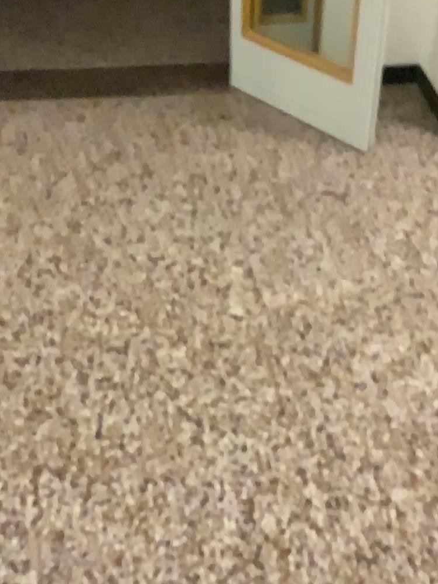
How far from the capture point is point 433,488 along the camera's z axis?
7.74 ft

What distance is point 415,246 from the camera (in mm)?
3274

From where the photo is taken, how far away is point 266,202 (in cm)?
354

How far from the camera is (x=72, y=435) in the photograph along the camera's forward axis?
2523mm

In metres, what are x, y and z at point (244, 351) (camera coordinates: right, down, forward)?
(0.07, 0.18, 2.82)

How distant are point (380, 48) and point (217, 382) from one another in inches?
75.2

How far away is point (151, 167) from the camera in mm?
3794

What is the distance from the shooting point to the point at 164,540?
7.33 feet

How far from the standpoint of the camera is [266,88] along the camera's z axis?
424 cm

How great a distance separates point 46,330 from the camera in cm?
290

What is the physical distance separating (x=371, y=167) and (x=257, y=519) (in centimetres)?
187

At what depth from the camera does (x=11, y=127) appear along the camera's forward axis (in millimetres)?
4126

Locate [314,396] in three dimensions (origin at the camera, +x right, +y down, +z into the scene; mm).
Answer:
(266, 290, 2652)

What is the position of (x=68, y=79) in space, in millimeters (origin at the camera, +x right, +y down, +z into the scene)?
(-724, -1021, 4528)
